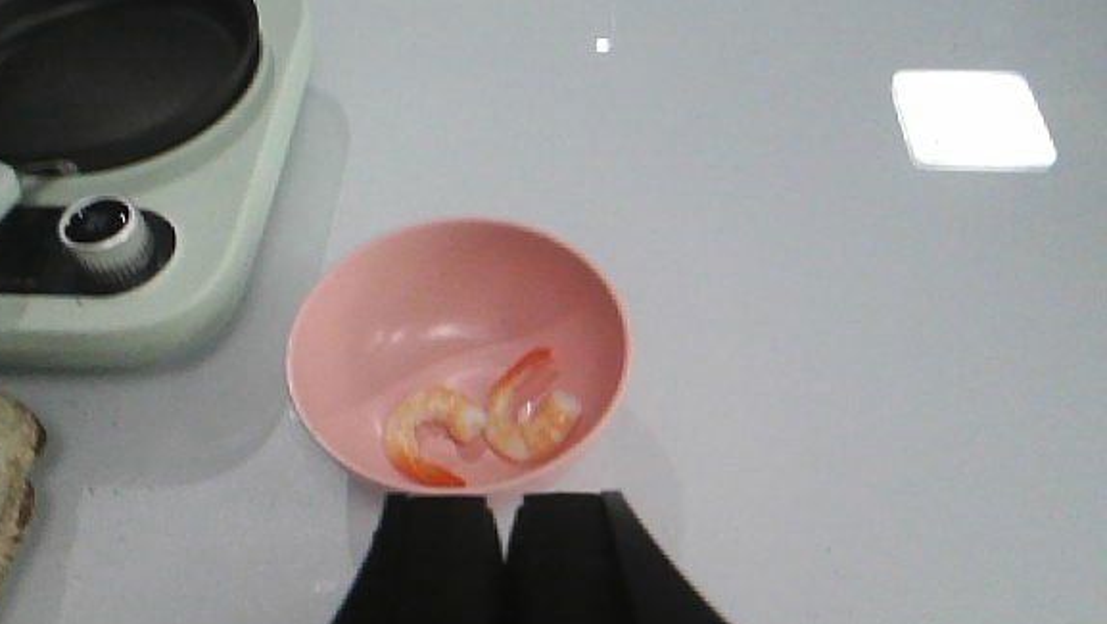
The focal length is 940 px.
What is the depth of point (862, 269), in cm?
45.9
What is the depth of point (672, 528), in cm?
38.0
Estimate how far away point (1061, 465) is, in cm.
39.1
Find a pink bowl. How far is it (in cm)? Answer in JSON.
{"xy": [440, 304], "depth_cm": 42.3}
